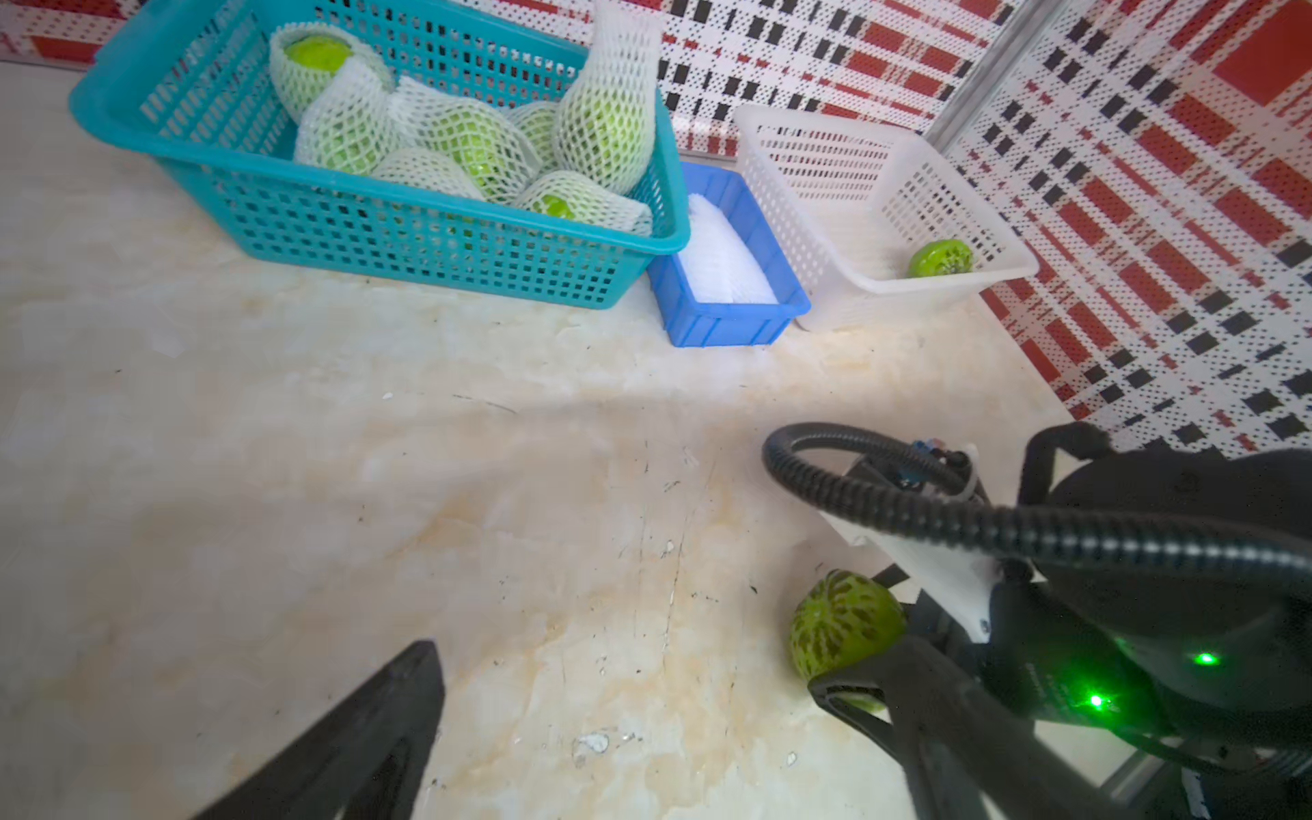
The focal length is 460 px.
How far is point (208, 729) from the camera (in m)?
0.213
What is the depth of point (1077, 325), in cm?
65.4
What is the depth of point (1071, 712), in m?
0.186
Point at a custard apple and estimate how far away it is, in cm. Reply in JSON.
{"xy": [845, 624], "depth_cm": 27.5}
